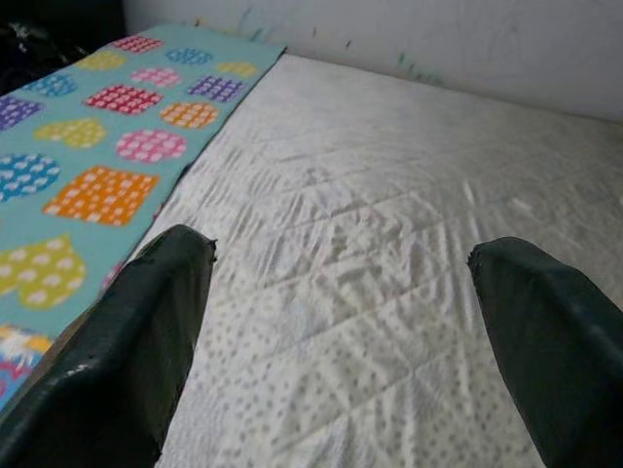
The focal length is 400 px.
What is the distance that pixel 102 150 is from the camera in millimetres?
714

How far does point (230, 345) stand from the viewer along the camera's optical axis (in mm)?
454

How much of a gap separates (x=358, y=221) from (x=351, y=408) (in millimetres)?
324

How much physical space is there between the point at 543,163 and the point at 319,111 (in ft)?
1.844

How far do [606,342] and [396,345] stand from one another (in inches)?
17.66

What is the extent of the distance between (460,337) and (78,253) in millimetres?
510

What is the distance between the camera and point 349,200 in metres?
0.715

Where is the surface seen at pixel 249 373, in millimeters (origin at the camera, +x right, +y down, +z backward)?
(-67, 157, -431)

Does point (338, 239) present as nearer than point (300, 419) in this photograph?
No

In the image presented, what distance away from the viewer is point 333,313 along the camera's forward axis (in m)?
0.513

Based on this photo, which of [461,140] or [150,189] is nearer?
[150,189]

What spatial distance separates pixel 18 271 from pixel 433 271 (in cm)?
55.6

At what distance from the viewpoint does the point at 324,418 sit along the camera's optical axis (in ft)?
1.329

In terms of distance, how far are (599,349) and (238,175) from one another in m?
0.696

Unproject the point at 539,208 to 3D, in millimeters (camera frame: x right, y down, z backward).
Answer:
(460, -43, -800)

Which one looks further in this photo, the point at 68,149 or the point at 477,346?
the point at 68,149

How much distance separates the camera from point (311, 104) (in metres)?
1.020

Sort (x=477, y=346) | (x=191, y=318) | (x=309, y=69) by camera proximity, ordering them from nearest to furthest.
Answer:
(x=191, y=318), (x=477, y=346), (x=309, y=69)

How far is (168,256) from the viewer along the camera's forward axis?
0.253ft

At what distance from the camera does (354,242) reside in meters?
0.628

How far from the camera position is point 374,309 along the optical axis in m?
0.527

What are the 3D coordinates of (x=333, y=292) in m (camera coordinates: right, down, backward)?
(0.030, 0.085, -0.541)

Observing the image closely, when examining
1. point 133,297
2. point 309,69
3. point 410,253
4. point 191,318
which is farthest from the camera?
point 309,69
